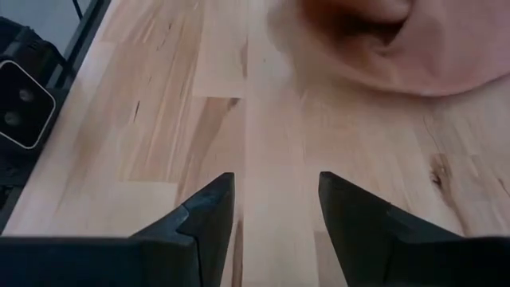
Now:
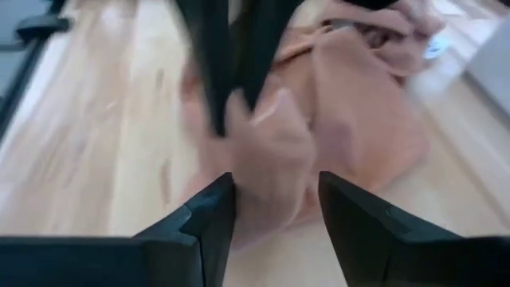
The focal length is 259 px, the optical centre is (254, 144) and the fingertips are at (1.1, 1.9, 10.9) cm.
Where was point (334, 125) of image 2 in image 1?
[426, 19]
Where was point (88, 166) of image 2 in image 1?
[179, 30]
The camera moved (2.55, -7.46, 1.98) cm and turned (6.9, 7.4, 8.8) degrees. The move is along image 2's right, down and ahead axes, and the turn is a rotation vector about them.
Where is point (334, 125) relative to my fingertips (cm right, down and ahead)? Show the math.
Match in image 1: (426, 19)
Lens distortion: small
Corrected for the turn = (426, 19) rotated by (-6.9, -7.4, -8.8) degrees = (358, 43)
Shift in y = 43 - 125 = -82 px
Pixels from centre = 43 - 144 = -101 px
Depth = (focal length · move down - pixels from centre · move ahead) / shift = (259 · (-7.46) - (-101) · 1.98) / (-82) = (-1932.14 - (-199.98)) / (-82) = -1732.16 / (-82) = 21.1 cm
Right of the camera = (x - centre x) · depth / focal length = (334 - 254) · 21.1 / 259 = 6.5 cm
Down from the camera = (y - centre y) · depth / focal length = (125 - 144) · 21.1 / 259 = -1.5 cm
From the fingertips = (right, down, depth) - fingertips = (6.5, -1.5, 21.1) - (1.1, 1.9, 10.9) = (5.4, -3.4, 10.2) cm
Between the fingers? no
